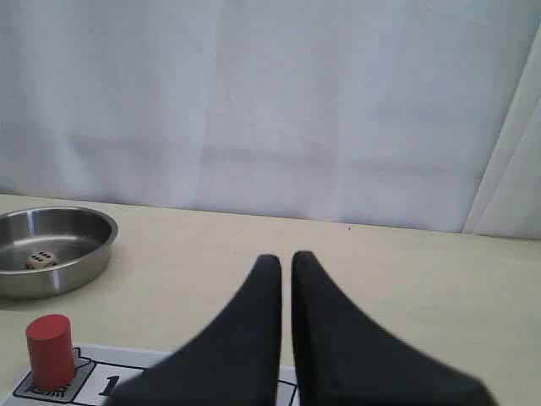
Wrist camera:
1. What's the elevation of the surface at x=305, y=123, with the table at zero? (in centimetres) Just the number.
17.4
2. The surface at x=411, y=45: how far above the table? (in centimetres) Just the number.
30.5
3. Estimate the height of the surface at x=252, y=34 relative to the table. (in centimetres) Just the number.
30.1
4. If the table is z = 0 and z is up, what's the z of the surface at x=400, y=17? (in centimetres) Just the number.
34.2
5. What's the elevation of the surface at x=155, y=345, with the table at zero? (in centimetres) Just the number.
0.0
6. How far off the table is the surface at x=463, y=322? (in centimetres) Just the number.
0.0
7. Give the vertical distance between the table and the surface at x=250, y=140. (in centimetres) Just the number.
13.7
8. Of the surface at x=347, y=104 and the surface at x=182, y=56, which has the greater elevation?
surface at x=182, y=56
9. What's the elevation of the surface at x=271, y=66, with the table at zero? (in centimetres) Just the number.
25.8
